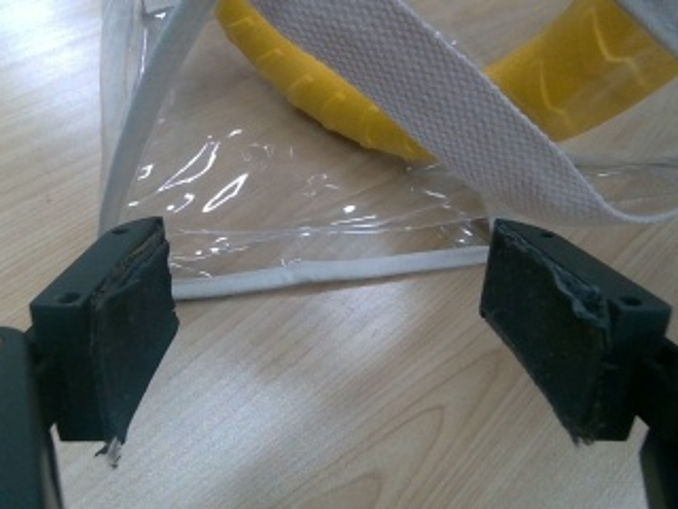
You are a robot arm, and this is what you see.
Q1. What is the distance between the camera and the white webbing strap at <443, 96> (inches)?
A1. The camera is 4.3 inches from the white webbing strap at <443, 96>.

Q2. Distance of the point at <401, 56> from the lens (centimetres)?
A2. 10.6 centimetres or so.

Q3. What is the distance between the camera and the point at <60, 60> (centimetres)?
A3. That's 29.5 centimetres.

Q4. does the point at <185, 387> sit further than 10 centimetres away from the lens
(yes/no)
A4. Yes.

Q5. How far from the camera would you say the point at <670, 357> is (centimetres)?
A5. Close to 7.8 centimetres.

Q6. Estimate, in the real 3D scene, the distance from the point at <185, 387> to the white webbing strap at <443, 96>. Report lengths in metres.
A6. approx 0.153 metres

